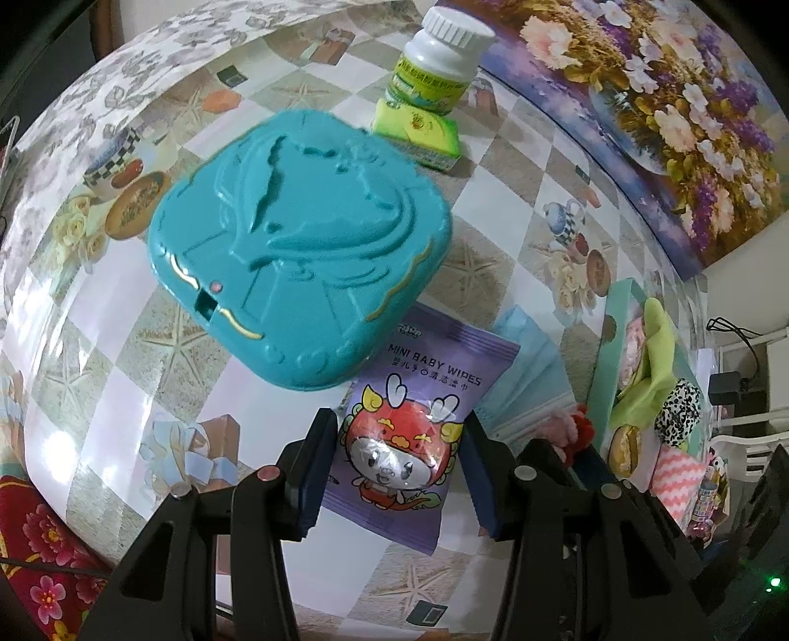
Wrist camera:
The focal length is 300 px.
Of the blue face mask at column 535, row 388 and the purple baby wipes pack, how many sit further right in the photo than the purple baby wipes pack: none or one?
One.
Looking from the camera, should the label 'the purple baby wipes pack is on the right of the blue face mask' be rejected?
Yes.
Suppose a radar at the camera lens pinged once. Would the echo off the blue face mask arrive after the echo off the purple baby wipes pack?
Yes.
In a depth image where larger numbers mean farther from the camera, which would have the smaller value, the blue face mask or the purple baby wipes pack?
The purple baby wipes pack.
